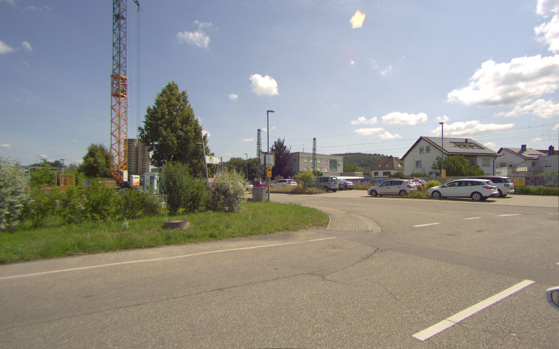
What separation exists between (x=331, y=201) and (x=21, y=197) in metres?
16.4

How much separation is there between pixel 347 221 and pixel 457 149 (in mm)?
52901

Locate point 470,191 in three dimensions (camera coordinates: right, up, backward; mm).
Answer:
(13494, -1003, -20513)

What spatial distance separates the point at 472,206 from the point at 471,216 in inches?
196

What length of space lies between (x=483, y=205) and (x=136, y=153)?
127 ft

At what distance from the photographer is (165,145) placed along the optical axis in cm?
2792

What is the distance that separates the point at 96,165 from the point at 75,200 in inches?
1710

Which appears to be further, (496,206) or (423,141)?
(423,141)

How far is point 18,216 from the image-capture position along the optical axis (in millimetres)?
9969

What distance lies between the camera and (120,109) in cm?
3564

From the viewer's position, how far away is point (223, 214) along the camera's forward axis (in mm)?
12316

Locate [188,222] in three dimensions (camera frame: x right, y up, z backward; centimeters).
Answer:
(-310, -146, -954)

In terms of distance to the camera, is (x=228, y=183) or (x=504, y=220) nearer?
(x=504, y=220)

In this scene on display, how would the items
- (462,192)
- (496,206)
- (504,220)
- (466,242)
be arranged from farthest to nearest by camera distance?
(462,192) → (496,206) → (504,220) → (466,242)

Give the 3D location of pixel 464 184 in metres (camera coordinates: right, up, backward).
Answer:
(13.21, -0.54, -20.65)

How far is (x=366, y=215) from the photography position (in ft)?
43.1

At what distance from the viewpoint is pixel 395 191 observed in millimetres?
24794

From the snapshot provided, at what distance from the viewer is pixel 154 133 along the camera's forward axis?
2774 centimetres

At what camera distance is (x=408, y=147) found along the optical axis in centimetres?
6230

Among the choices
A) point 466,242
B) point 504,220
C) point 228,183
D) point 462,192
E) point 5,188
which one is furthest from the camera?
point 462,192

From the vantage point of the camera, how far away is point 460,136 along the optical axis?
6138 cm

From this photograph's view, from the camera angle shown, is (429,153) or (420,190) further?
(429,153)

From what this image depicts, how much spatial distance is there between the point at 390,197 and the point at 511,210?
9180mm
